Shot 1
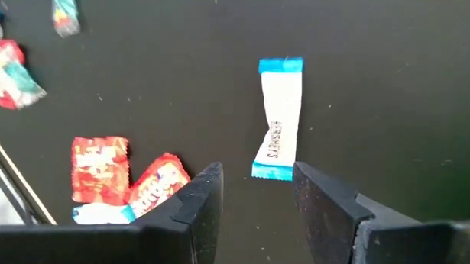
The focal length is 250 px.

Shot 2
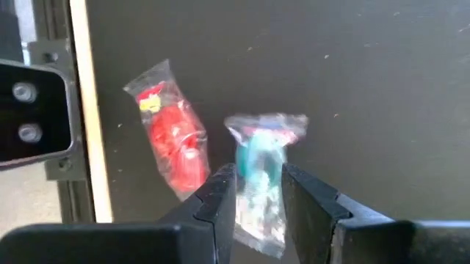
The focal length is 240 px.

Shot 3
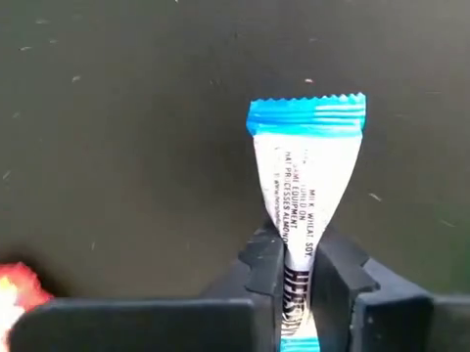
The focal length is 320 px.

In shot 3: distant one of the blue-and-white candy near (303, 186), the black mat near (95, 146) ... The black mat
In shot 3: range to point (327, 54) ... 0.10 metres
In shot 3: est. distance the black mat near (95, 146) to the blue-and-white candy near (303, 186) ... 0.08 metres
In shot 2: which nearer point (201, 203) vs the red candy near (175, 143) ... Point (201, 203)
